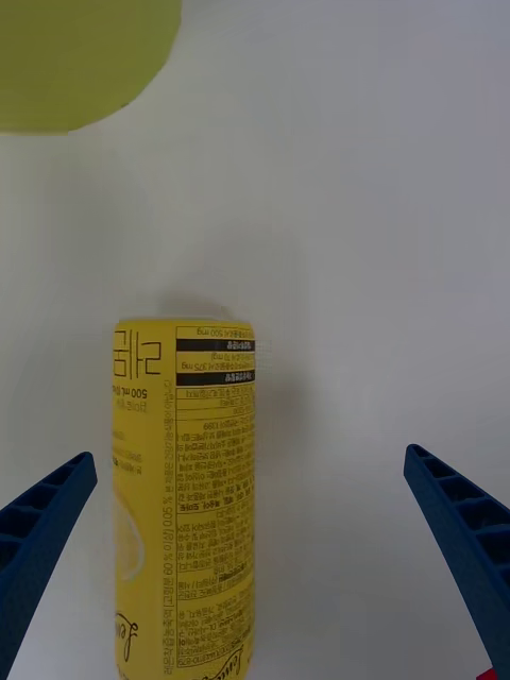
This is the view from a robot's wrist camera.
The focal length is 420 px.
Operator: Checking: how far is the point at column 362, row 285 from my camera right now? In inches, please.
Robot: 8.8 in
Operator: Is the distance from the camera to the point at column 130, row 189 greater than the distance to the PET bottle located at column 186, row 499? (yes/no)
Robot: yes
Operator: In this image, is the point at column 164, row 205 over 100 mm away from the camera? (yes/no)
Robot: yes
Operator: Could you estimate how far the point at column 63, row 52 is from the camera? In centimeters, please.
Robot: 16.9 cm
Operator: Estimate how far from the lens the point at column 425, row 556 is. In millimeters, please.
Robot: 219 mm
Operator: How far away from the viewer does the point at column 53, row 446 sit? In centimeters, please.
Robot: 22.0 cm
